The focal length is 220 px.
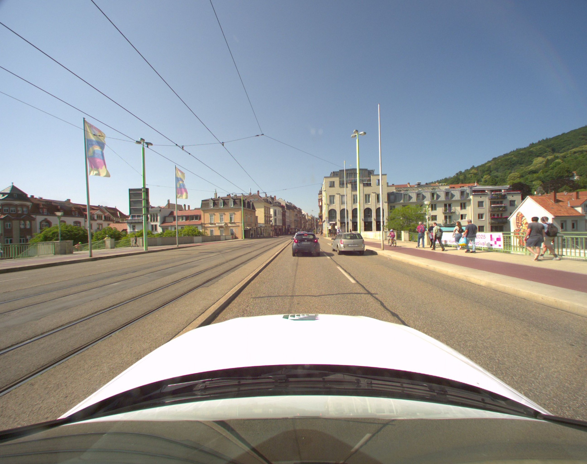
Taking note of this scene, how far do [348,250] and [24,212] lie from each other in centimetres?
8987

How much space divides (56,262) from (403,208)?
48.8 meters

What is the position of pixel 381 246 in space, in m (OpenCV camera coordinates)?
(6.84, 1.24, 17.90)

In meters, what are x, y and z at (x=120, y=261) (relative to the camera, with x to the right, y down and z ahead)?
(-11.58, 1.97, 14.36)

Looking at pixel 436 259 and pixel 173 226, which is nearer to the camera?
pixel 436 259

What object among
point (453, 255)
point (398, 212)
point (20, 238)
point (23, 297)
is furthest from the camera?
point (20, 238)

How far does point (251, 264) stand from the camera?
9.97 meters

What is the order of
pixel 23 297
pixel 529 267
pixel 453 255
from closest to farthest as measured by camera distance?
pixel 23 297, pixel 529 267, pixel 453 255

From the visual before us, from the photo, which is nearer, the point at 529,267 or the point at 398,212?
the point at 529,267

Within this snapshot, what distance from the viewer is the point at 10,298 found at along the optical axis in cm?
537

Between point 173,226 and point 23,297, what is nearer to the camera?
point 23,297

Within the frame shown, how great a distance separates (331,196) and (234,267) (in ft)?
153

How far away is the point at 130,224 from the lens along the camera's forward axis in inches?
2412

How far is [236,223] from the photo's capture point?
56.8m

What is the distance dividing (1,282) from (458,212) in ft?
213

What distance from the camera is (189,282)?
21.4 feet

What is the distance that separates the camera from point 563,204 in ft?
125

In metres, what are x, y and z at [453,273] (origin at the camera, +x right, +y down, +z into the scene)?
(5.05, 1.36, 7.14)

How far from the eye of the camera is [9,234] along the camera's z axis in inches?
2221

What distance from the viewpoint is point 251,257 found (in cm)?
1306

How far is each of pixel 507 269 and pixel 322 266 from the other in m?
6.15

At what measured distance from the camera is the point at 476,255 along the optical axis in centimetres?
1031

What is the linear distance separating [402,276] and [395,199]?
2021 inches
